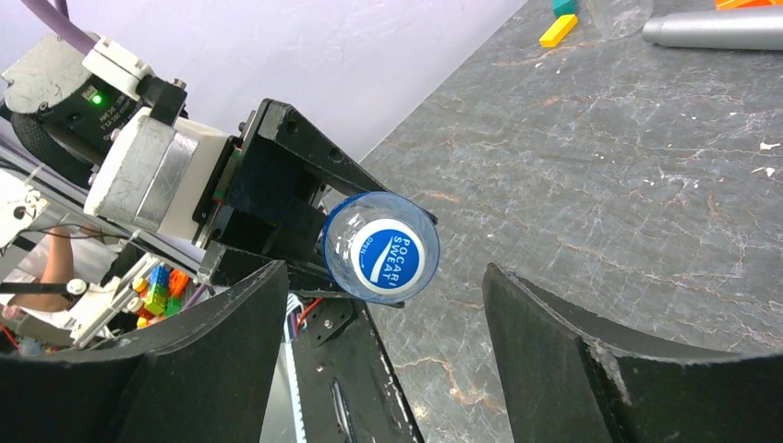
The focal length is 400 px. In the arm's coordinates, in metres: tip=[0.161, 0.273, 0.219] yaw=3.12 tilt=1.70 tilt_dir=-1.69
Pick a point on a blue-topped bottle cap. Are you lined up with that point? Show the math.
Blue-topped bottle cap: at (387, 246)
Where the gripper would land if it went straight down: (578, 438)
Error right in the image ≈ 0.000 m
Error up in the image ≈ 0.012 m
Image right, in the arm's axes = (cos(yaw), sin(yaw)) = (cos(3.12), sin(3.12)) = (-1.000, 0.022)
Image up, in the arm's axes = (-sin(yaw), cos(yaw)) = (-0.022, -1.000)
Move = error right × image right + error up × image up = 0.000 × (-1.000, 0.022) + 0.012 × (-0.022, -1.000) = (0.000, -0.012) m
Goal = tip + move = (0.161, 0.273) + (0.000, -0.012) = (0.161, 0.261) m
Length of the move = √(0.000² + (-0.012)²) = 0.012 m
Lined up (within 0.02 m)? 0.012 < 0.02, so yes
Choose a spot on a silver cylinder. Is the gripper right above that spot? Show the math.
Silver cylinder: at (746, 28)
Where the gripper would land if it went straight down: (578, 438)
Error right in the image ≈ 0.250 m
Error up in the image ≈ 0.262 m
Image right, in the arm's axes = (cos(yaw), sin(yaw)) = (cos(3.12), sin(3.12)) = (-1.000, 0.022)
Image up, in the arm's axes = (-sin(yaw), cos(yaw)) = (-0.022, -1.000)
Move = error right × image right + error up × image up = 0.250 × (-1.000, 0.022) + 0.262 × (-0.022, -1.000) = (-0.256, -0.257) m
Goal = tip + move = (0.161, 0.273) + (-0.256, -0.257) = (-0.095, 0.016) m
Length of the move = √((-0.256)² + (-0.257)²) = 0.363 m
Lined up (within 0.02 m)? 0.363 ≥ 0.02, so no
